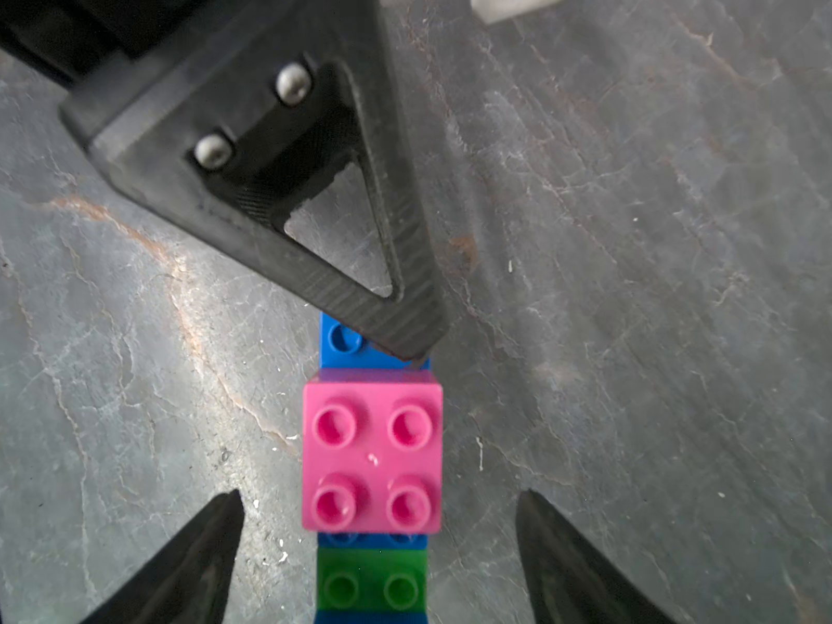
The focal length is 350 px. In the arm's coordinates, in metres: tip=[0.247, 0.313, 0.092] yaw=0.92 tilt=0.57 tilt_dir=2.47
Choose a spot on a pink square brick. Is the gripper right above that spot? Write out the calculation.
Pink square brick: pixel (370, 412)
Spot straight below the gripper: (382, 511)
Error right in the image: about -0.003 m
Error up in the image: about 0.028 m
Image right, in the arm's axes = (cos(yaw), sin(yaw)) = (cos(0.92), sin(0.92)) = (0.606, 0.796)
Image up, in the arm's axes = (-sin(yaw), cos(yaw)) = (-0.796, 0.606)
Move = error right * image right + error up * image up = -0.003 * (0.606, 0.796) + 0.028 * (-0.796, 0.606) = (-0.024, 0.015) m
New position = tip + move = (0.247, 0.313) + (-0.024, 0.015) = (0.223, 0.328) m
Distance to move = sqrt((-0.024)^2 + 0.015^2) = 0.028 m
Lined up (within 0.02 m)? 0.028 >= 0.02, so no
